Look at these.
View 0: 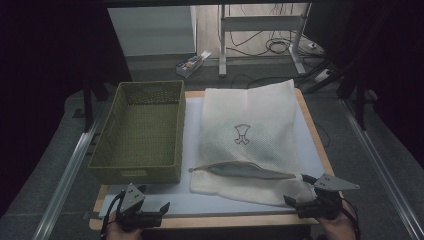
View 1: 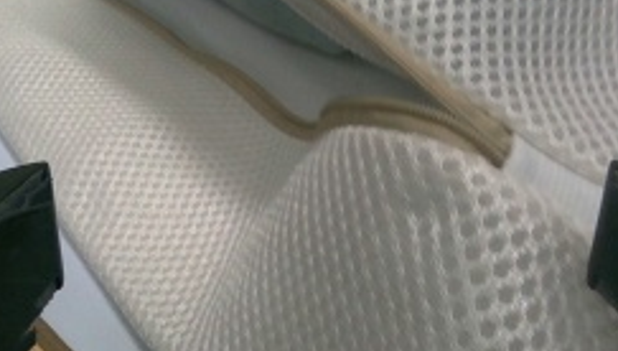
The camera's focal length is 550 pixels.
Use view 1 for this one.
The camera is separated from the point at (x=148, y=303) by 16 centimeters.
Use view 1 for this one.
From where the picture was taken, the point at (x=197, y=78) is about 22 centimeters away.
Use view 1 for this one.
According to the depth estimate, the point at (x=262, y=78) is 22 centimeters from the camera.
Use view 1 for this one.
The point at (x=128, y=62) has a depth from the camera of 22 centimeters.
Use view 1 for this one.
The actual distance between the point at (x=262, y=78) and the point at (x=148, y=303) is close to 10 centimeters.
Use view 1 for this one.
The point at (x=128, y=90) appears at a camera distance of 21 centimeters.
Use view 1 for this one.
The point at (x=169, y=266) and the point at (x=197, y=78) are 8 centimeters apart.
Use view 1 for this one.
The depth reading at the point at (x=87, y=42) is 23 centimeters.
